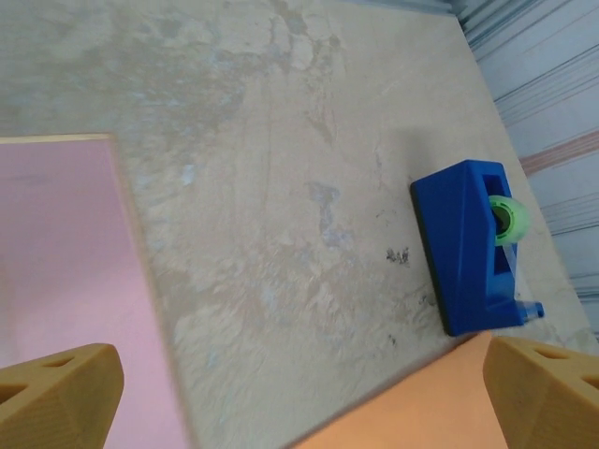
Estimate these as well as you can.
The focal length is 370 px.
[request] During a left-to-right gripper sweep in the camera's view, is the dispenser seen at (x=468, y=248) reached before or after the gripper's present spot?
[reply] After
[request] If only the right half of the picture were kept, would the part of the box seen at (x=65, y=281) be cropped out?
[reply] Yes
[request] To come at the dispenser seen at (x=468, y=248) from its side facing the gripper, should you approach it from its right or left, in the camera's view?
[reply] Left
[request] If you stood behind the camera looking the way it points, which hand would be on the side of the box seen at (x=65, y=281): right or left?
[reply] Left
